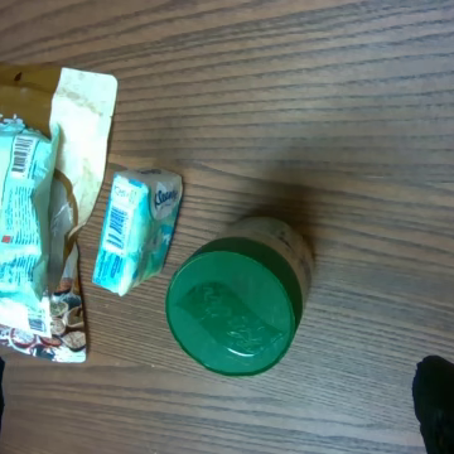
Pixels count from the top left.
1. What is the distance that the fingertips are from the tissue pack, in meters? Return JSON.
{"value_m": 0.156}
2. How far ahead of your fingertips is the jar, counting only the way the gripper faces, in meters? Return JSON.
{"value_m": 0.088}
